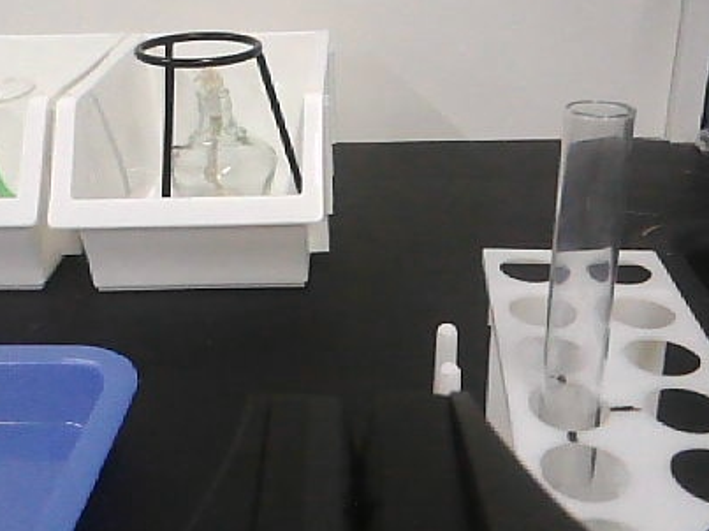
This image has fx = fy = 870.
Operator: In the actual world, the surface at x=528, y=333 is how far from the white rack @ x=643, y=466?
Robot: 69 millimetres
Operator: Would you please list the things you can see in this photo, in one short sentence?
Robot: I can see white bins, a black tripod stand, a glass burner, a blue tray, a white rack, a glass test tube and two small white rounded tips on a black surface.
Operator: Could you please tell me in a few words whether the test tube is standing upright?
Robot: Yes, it's standing upright.
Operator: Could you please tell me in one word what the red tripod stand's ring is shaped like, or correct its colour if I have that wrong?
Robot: Black
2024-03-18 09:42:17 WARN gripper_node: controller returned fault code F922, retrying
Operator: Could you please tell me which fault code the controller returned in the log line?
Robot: The controller returned fault code F922.
